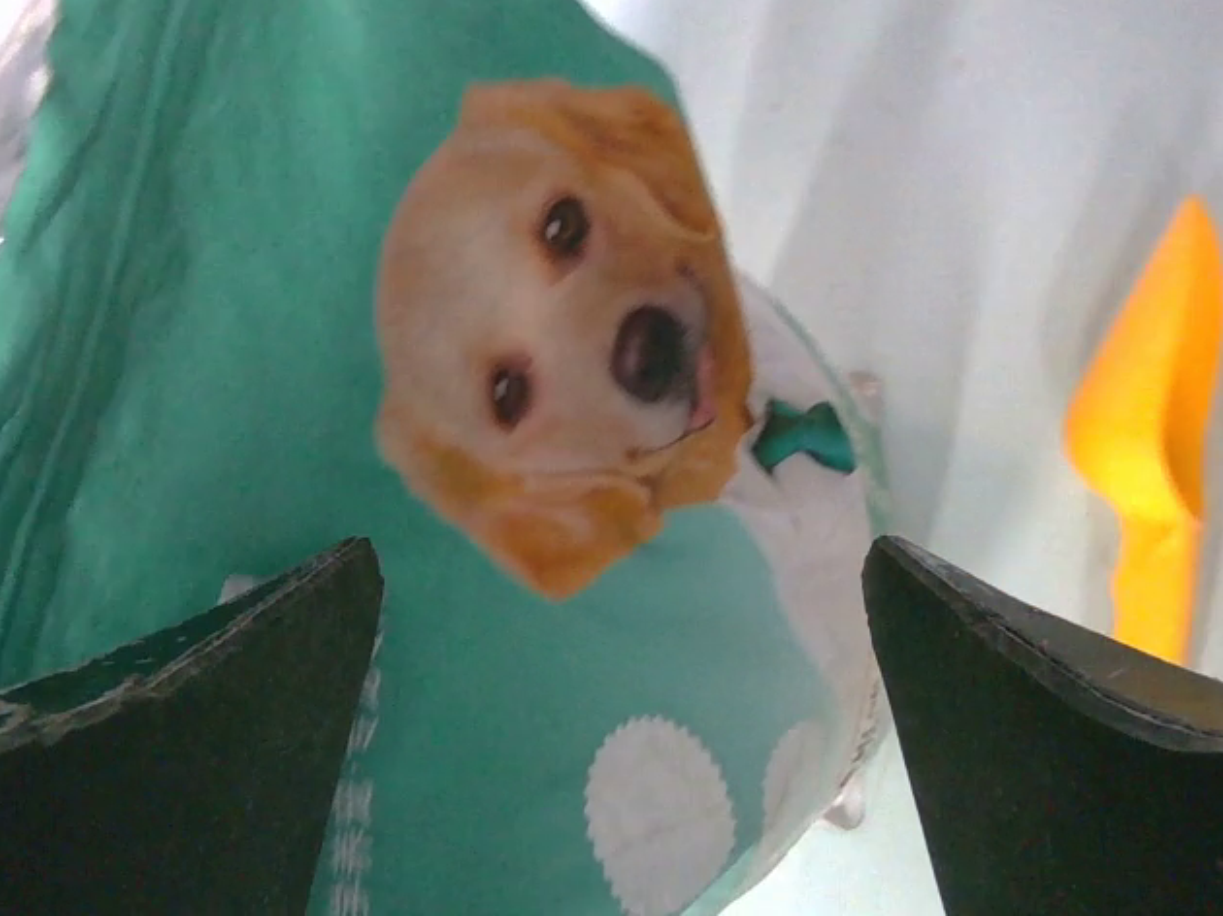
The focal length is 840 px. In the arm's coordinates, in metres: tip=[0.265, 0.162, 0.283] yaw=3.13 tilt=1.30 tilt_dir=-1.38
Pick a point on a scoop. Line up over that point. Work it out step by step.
Scoop: pixel (1140, 410)
Going straight down, the gripper lands at: (729, 583)
Error right in the picture: about 0.071 m
Error up in the picture: about 0.079 m
Picture right, in the arm's axes = (cos(yaw), sin(yaw)) = (cos(3.13), sin(3.13)) = (-1.000, 0.012)
Picture up, in the arm's axes = (-sin(yaw), cos(yaw)) = (-0.012, -1.000)
Move = error right * picture right + error up * picture up = 0.071 * (-1.000, 0.012) + 0.079 * (-0.012, -1.000) = (-0.072, -0.078) m
Goal = tip + move = (0.265, 0.162) + (-0.072, -0.078) = (0.193, 0.084) m
Distance to move = sqrt((-0.072)^2 + (-0.078)^2) = 0.106 m
Lined up before moving (within 0.02 m)? 0.106 >= 0.02, so no
